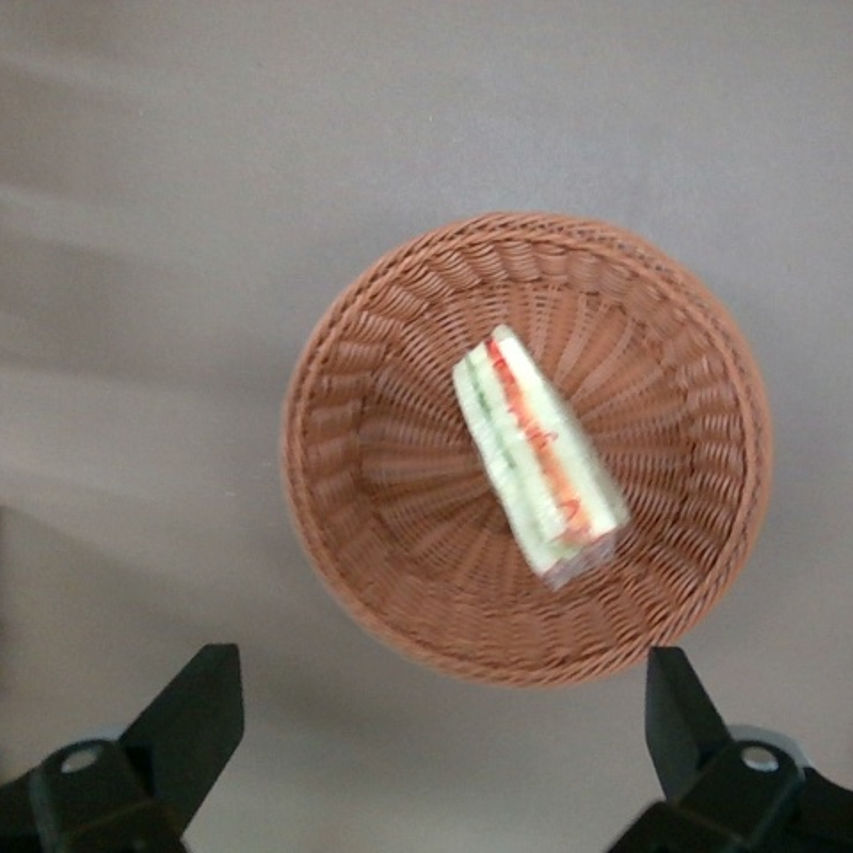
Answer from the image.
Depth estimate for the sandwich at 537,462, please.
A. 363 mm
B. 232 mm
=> A
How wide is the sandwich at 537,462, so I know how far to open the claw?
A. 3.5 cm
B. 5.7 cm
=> B
